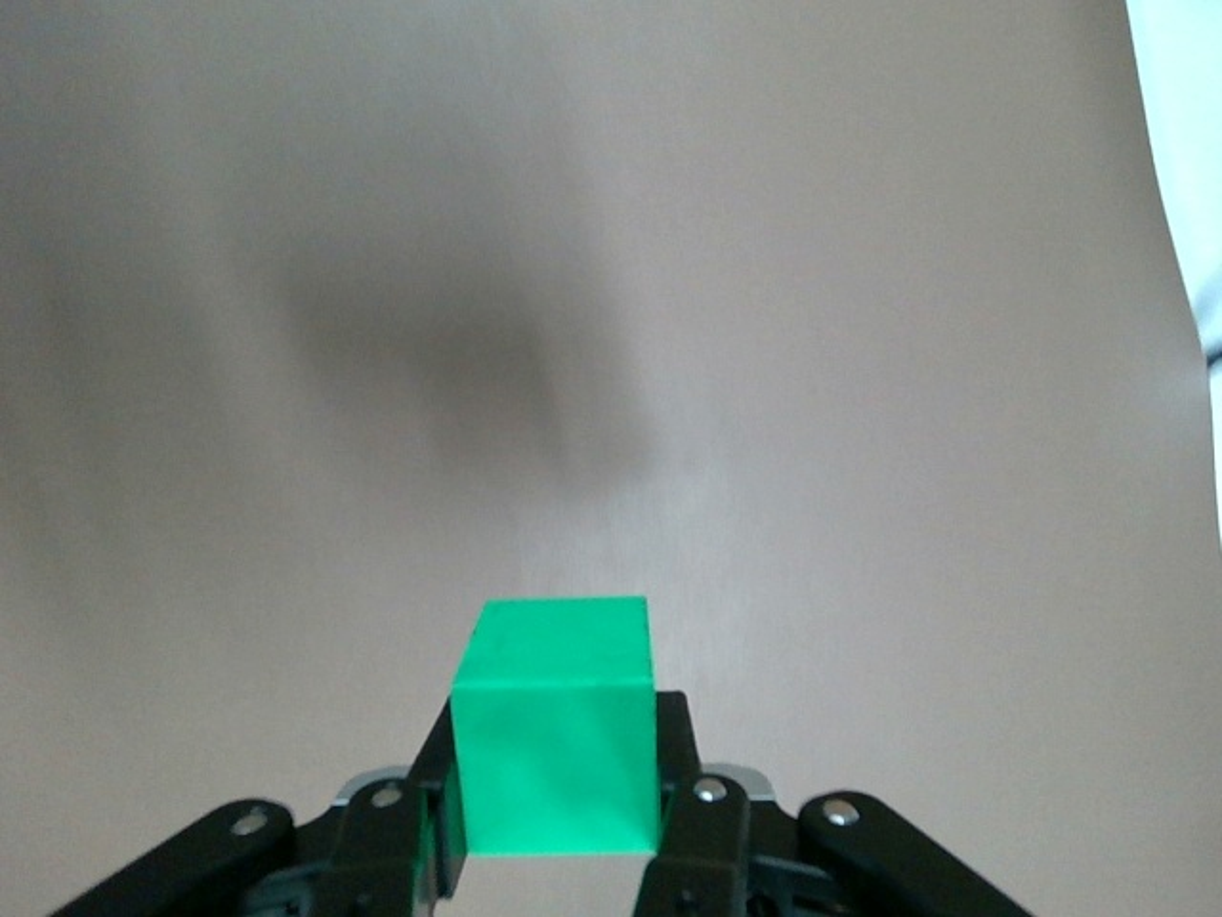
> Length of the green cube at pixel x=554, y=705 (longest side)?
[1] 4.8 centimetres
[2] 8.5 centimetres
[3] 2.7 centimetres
1
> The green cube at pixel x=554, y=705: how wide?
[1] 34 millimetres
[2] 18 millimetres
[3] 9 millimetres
1
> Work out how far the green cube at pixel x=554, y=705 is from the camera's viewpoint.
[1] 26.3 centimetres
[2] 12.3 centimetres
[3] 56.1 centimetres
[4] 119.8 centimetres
2
